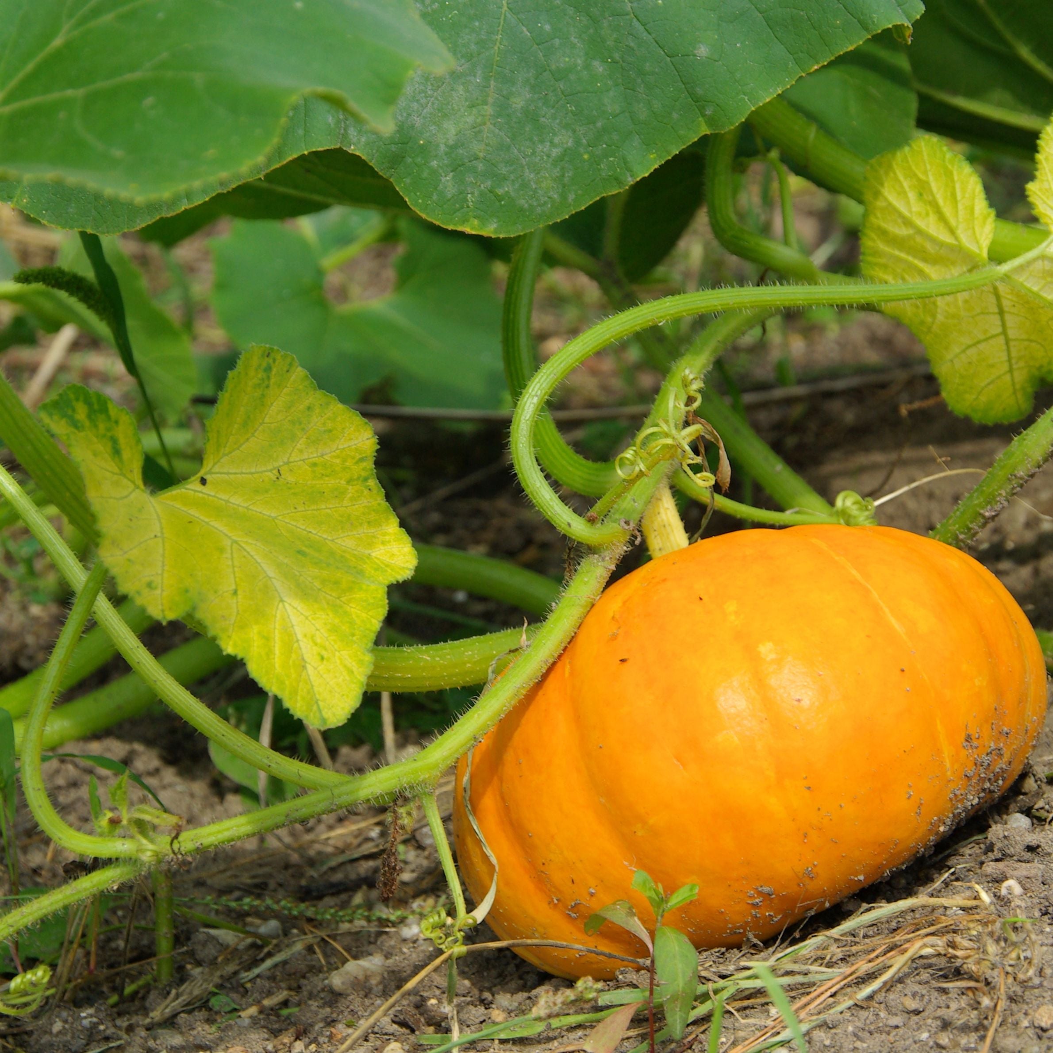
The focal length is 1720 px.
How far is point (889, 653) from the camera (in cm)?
65.9
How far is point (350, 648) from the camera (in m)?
0.638
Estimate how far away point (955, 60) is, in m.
0.948
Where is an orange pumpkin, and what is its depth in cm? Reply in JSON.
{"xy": [753, 736], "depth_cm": 64.6}
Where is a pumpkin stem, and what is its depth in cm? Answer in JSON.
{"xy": [663, 524], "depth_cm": 73.5}
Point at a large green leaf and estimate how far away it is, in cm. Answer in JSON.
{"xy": [253, 528], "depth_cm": 65.3}
